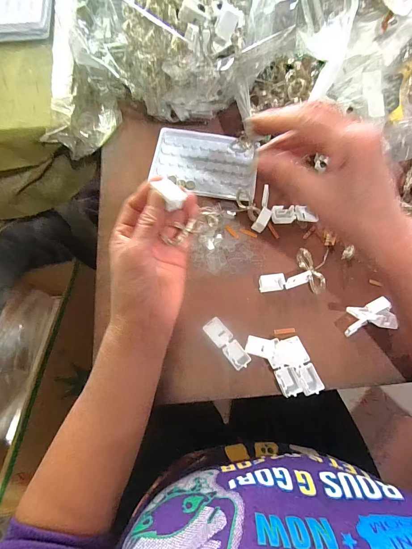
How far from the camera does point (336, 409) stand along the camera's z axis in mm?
502

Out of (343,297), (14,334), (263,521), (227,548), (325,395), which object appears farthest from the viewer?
(14,334)

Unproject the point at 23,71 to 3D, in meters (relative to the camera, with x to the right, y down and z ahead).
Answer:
(-0.239, -0.267, 0.396)

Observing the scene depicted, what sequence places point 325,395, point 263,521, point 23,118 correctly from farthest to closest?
point 325,395, point 23,118, point 263,521

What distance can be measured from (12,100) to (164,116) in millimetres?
189

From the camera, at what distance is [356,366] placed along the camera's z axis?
308 millimetres

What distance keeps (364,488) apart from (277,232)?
250mm

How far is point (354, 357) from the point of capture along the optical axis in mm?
311

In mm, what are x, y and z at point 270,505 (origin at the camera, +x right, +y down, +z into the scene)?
(45, 163, 213)

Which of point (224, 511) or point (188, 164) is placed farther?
point (188, 164)

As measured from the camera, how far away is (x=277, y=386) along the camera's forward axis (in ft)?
0.982

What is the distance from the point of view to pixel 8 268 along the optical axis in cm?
75.4

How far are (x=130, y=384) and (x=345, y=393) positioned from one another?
961 millimetres

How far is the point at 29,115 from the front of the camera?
370 mm

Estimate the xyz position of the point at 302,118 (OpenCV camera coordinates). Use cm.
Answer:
(6.6, -10.7, 20.7)

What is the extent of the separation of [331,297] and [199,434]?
0.308 m

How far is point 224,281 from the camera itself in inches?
13.19

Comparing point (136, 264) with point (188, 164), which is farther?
point (188, 164)

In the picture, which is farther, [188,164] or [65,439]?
[188,164]

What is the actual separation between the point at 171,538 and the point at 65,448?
10.6 cm

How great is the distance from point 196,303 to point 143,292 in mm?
88

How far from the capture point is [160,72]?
35.4cm

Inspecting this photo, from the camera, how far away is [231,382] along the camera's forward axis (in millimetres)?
300
